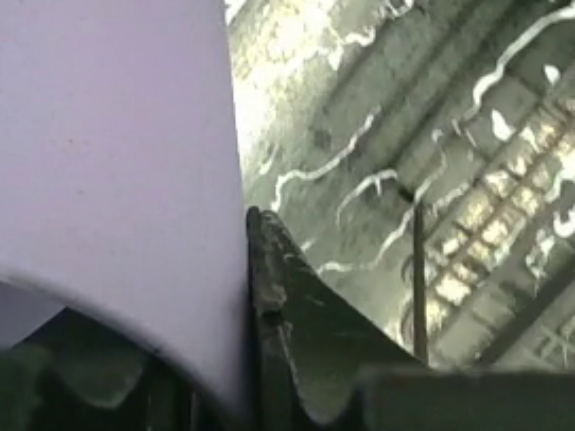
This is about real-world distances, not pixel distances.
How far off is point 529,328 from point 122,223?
0.27 m

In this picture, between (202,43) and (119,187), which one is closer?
(119,187)

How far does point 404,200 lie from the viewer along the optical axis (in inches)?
11.56

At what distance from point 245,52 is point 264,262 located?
0.538ft

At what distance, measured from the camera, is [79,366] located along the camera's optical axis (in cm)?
7.5

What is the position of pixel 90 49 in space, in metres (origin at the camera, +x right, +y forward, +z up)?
(-0.026, 0.104, 0.021)

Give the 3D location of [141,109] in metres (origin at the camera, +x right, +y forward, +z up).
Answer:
(-0.019, 0.103, 0.013)

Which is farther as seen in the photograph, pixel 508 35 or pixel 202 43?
pixel 508 35

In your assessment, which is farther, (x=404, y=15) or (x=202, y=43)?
(x=404, y=15)

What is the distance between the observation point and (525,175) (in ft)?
0.96

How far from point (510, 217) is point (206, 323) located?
0.23 metres

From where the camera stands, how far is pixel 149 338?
0.08m

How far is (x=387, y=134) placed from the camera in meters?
0.28

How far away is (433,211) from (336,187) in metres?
0.04

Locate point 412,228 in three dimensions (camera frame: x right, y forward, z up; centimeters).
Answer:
(4.4, 30.0, -0.4)

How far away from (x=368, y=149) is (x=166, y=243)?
19.8cm

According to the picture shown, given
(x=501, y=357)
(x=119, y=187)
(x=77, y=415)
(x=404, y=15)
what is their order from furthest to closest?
(x=501, y=357) > (x=404, y=15) > (x=119, y=187) > (x=77, y=415)

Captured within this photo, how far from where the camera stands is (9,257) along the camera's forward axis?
75 millimetres

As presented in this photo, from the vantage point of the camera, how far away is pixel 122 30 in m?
0.11

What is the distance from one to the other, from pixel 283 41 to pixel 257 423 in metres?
0.18

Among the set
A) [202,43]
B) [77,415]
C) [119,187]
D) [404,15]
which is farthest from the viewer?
[404,15]

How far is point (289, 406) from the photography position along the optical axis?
0.07 m

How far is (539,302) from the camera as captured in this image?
0.32 metres
